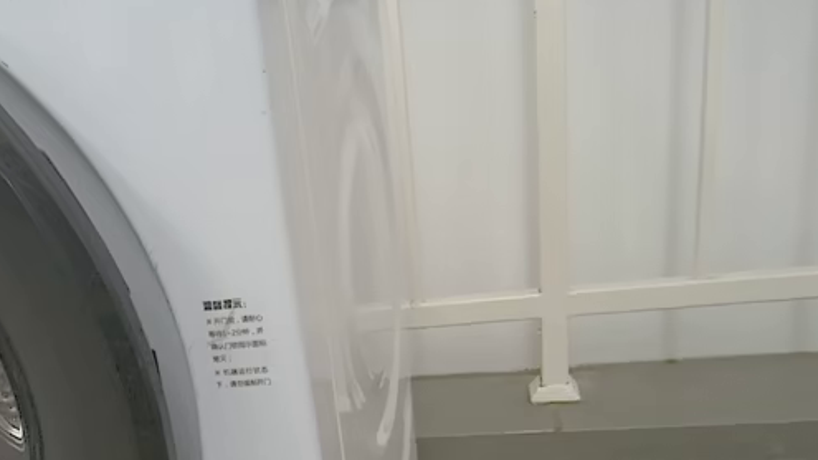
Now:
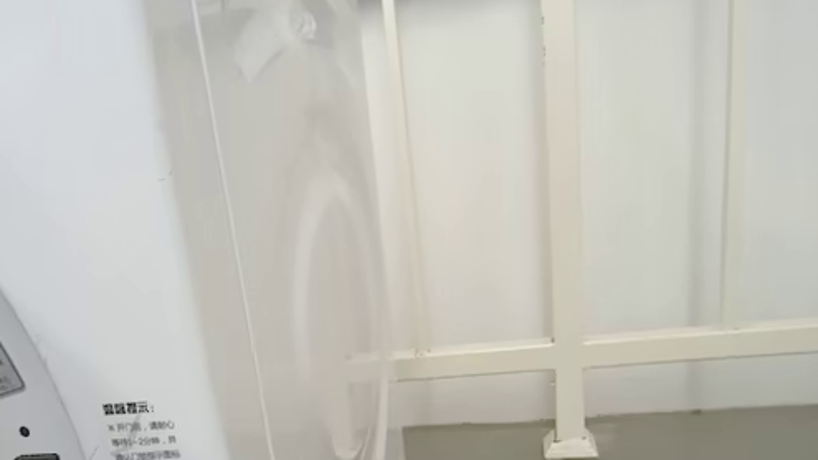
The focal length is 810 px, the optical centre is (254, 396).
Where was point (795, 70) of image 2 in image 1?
[768, 35]
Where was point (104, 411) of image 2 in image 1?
[204, 307]
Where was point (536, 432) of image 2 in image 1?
[522, 379]
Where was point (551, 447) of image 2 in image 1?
[536, 392]
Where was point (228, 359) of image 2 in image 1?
[306, 264]
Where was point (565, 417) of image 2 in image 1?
[551, 364]
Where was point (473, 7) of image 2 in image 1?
out of view
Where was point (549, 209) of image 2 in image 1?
[539, 164]
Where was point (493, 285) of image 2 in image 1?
[486, 236]
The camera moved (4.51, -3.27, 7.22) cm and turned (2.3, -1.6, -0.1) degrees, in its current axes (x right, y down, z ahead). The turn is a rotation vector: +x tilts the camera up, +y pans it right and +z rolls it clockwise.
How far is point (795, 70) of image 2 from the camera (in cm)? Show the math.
Same point in image 1: (768, 35)
Lens distortion: too large to triangulate
Depth ≈ 92.6 cm
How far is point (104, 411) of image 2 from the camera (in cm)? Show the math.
Same point in image 1: (204, 307)
Lens distortion: small
Corrected for the turn = (204, 307) rotated by (-2.3, 1.6, 0.1) degrees = (227, 340)
Disparity in x = 227 - 104 = 123 px
Pixels from centre = 227 - 254 = -27 px
Depth = (focal length · move right - pixels from centre · move ahead) / disparity = (810 · 4.51 - (-27) · 7.22) / 123 = (3653.1 - (-194.94)) / 123 = 3848.04 / 123 = 31.3 cm
